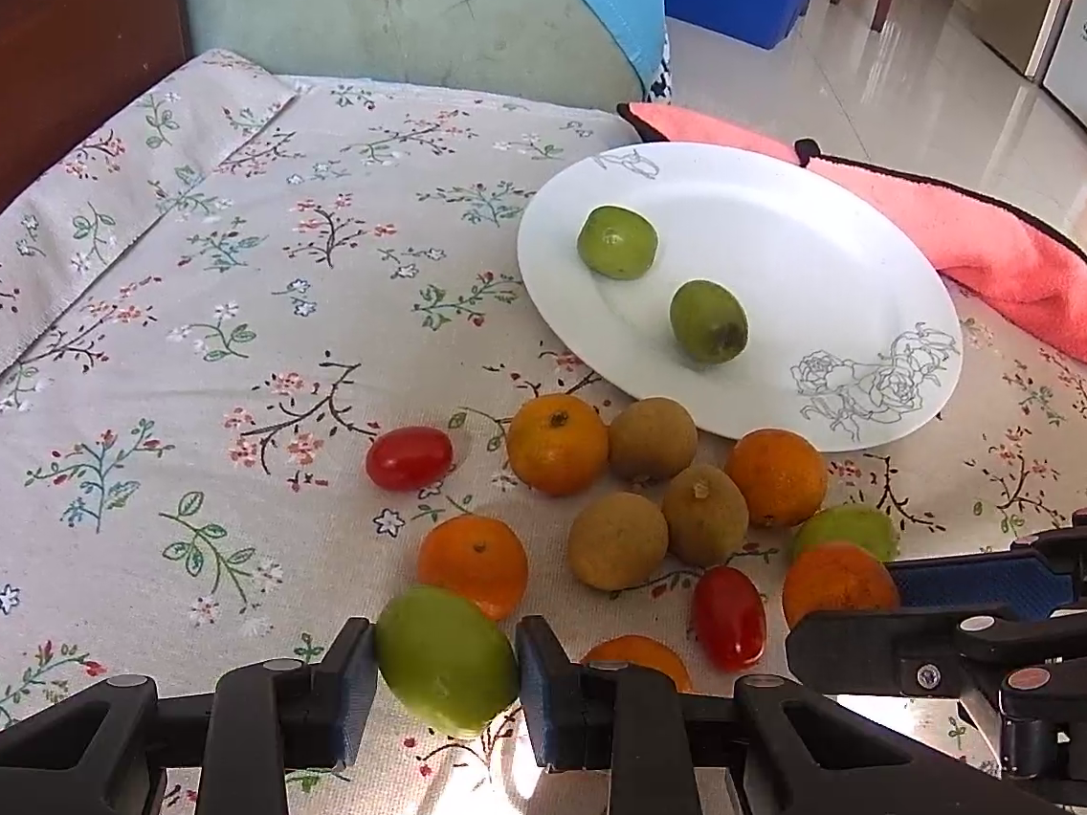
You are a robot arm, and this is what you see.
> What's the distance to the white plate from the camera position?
It's roughly 261 mm from the lens.
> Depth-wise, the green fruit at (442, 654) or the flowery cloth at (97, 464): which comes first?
The green fruit is closer to the camera.
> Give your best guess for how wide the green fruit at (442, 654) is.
Close to 32 mm.
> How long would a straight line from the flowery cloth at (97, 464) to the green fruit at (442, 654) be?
Looks like 159 mm.
